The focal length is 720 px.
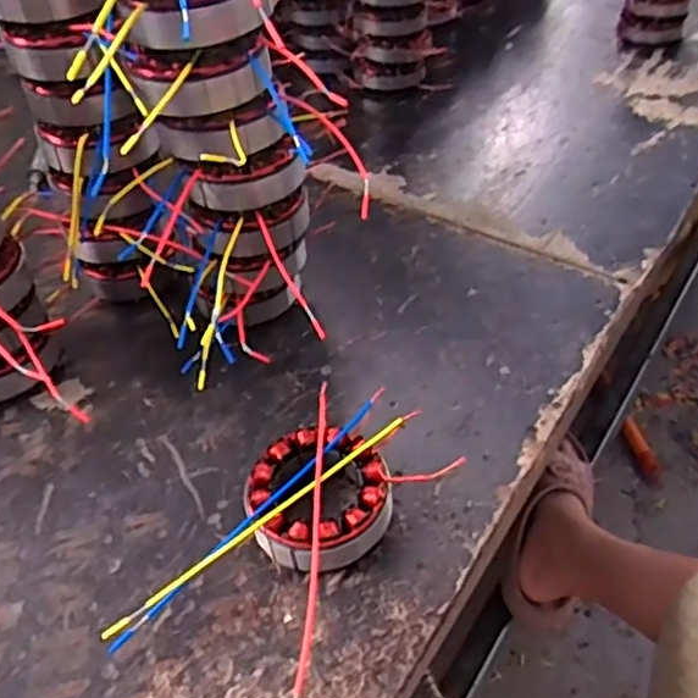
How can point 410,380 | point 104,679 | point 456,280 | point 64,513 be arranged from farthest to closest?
point 456,280, point 410,380, point 64,513, point 104,679

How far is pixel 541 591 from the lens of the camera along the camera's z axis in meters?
0.771

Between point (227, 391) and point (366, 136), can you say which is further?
point (366, 136)

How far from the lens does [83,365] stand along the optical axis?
1.890 feet

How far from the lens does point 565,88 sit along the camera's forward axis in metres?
0.855

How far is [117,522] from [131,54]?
29.0 centimetres

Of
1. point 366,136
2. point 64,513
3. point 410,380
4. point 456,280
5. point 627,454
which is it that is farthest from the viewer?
point 627,454

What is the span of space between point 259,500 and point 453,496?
124 millimetres

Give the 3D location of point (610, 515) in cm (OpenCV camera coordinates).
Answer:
(38.1, 24.2, 103.7)

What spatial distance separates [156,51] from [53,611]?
33.3 cm

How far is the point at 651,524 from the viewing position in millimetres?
1013

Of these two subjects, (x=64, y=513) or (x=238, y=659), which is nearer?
(x=238, y=659)

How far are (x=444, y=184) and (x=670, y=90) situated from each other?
321 millimetres

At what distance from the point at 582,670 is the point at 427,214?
0.622m

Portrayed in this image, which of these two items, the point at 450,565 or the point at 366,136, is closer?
the point at 450,565

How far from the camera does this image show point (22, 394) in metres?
0.553

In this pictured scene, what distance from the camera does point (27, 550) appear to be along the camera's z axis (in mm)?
460

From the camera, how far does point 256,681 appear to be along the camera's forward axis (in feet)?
1.288

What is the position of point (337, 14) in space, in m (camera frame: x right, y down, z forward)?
(-0.013, -0.396, 0.841)

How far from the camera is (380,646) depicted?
0.399 meters

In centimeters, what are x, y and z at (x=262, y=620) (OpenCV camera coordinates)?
(-4.9, 15.5, 41.7)

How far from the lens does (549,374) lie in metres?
0.531

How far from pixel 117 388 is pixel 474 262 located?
1.020ft
